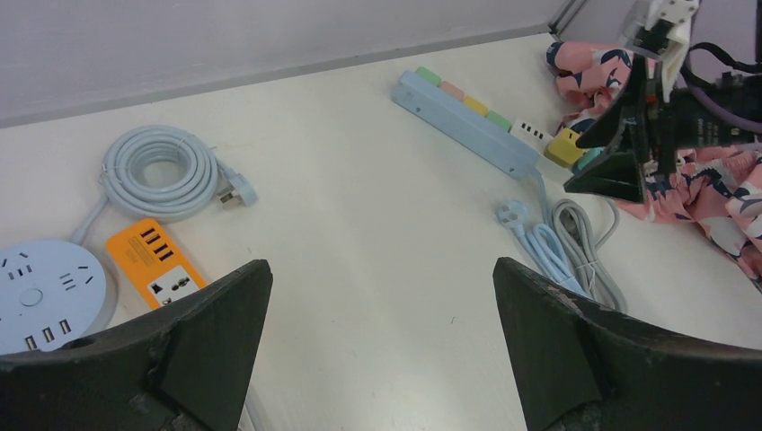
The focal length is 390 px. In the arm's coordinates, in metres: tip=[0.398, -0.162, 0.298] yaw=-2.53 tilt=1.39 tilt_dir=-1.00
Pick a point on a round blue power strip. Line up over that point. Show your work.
Round blue power strip: at (40, 292)
Spot straight below the gripper: (319, 366)
Offset right in the image ≈ -0.244 m
Offset up in the image ≈ 0.048 m
Image right, in the arm's axes = (cos(yaw), sin(yaw)) = (cos(-2.53), sin(-2.53)) = (-0.819, -0.574)
Image up, in the arm's axes = (-sin(yaw), cos(yaw)) = (0.574, -0.819)
Move = offset right × image right + offset up × image up = -0.244 × (-0.819, -0.574) + 0.048 × (0.574, -0.819) = (0.227, 0.101) m
Target = tip + move = (0.398, -0.162) + (0.227, 0.101) = (0.625, -0.061) m
Distance to move = √(0.227² + 0.101²) = 0.248 m
Lined up already (within 0.02 m)? 0.248 ≥ 0.02, so no
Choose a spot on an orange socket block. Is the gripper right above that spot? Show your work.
Orange socket block: at (162, 265)
Spot straight below the gripper: (319, 366)
Offset right in the image ≈ -0.157 m
Offset up in the image ≈ 0.081 m
Image right, in the arm's axes = (cos(yaw), sin(yaw)) = (cos(-2.53), sin(-2.53)) = (-0.819, -0.574)
Image up, in the arm's axes = (-sin(yaw), cos(yaw)) = (0.574, -0.819)
Move = offset right × image right + offset up × image up = -0.157 × (-0.819, -0.574) + 0.081 × (0.574, -0.819) = (0.175, 0.024) m
Target = tip + move = (0.398, -0.162) + (0.175, 0.024) = (0.573, -0.138) m
Distance to move = √(0.175² + 0.024²) = 0.177 m
Lined up (within 0.02 m)? 0.177 ≥ 0.02, so no
